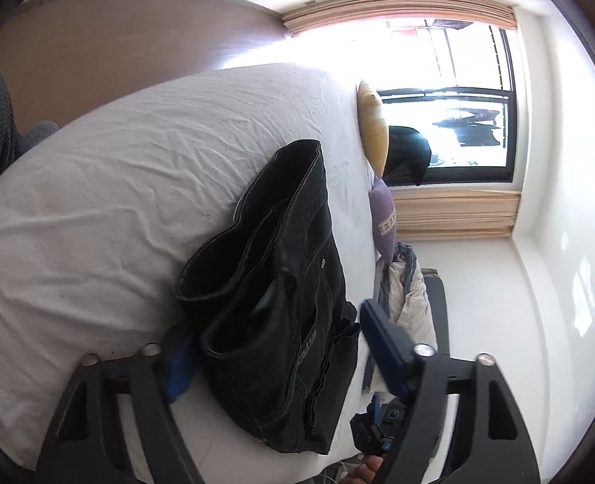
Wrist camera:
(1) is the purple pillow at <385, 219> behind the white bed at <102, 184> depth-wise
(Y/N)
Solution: Y
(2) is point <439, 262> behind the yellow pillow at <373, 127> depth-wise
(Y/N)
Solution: Y
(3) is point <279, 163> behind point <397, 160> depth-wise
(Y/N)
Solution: N
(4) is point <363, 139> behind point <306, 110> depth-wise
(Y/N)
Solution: Y
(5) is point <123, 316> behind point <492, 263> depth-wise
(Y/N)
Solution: N
